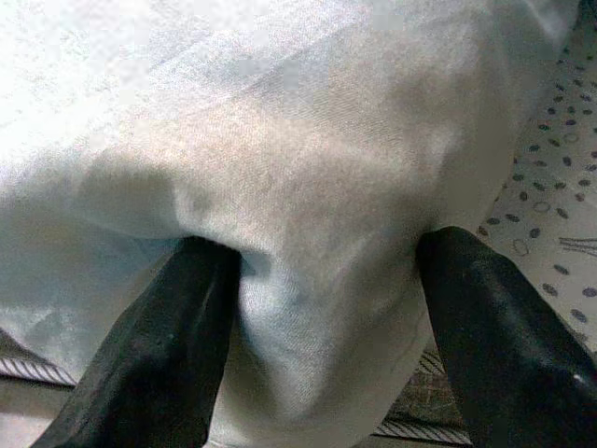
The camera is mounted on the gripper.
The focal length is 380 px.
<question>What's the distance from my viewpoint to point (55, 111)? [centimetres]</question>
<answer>~8.5 cm</answer>
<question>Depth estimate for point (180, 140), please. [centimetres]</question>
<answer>~7.3 cm</answer>
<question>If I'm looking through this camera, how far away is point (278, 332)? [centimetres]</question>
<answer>~7.8 cm</answer>
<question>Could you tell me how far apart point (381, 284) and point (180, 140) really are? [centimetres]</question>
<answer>~5.1 cm</answer>
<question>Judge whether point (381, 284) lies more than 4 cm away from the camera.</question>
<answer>yes</answer>
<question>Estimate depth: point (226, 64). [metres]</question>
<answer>~0.082 m</answer>
